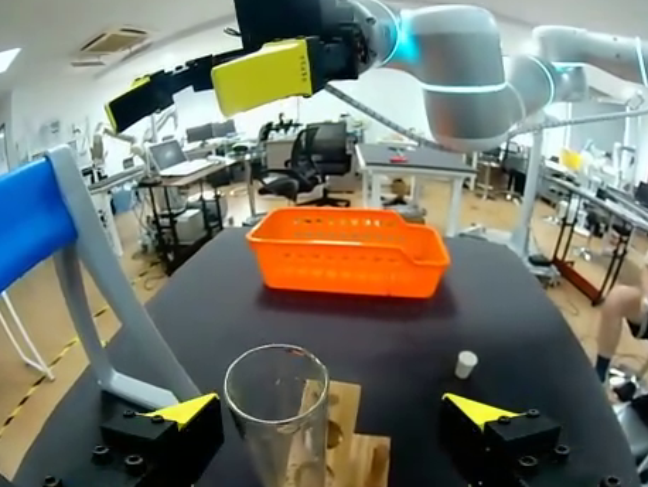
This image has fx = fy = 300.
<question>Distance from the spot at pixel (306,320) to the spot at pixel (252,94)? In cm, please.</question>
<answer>33.2</answer>
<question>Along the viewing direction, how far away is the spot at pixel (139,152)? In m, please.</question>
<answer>2.205</answer>
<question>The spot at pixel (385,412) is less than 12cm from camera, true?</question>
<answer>No.</answer>
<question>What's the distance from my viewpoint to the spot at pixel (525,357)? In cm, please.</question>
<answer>30.2</answer>
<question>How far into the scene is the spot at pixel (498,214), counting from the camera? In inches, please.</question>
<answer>131.2</answer>
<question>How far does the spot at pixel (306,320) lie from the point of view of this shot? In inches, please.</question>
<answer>15.5</answer>
